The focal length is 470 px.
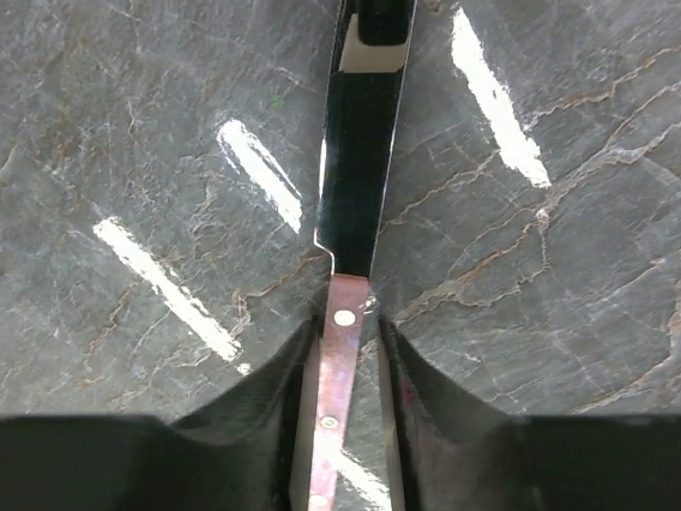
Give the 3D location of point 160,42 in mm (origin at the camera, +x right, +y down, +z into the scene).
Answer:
(-44, -51, 115)

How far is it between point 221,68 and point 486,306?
3.95 inches

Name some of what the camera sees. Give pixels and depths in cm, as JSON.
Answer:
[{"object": "dark blade", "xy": [361, 157], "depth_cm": 12.1}]

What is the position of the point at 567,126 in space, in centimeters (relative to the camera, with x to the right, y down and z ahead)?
(5.7, -3.2, 11.6)

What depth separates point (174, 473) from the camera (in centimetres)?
3.9

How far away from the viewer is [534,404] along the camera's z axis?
16.1cm

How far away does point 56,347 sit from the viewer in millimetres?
167

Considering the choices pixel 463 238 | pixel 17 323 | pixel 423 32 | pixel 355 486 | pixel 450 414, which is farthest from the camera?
pixel 355 486

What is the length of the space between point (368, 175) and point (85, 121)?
7.6 centimetres

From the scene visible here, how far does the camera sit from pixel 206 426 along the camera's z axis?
70 mm

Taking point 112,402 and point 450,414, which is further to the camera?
point 112,402

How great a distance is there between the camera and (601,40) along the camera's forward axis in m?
0.11

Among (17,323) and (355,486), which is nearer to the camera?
(17,323)

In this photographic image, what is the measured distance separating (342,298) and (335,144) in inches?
1.81

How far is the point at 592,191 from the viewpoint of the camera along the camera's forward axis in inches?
4.85

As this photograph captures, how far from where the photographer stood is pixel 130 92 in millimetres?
121

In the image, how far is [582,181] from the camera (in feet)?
0.40

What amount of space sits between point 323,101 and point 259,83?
0.053ft
